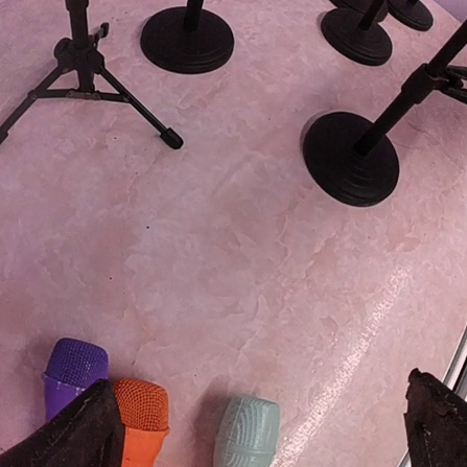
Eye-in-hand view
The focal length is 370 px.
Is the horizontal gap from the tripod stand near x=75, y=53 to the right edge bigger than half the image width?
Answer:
Yes
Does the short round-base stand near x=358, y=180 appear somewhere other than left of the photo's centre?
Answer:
Yes
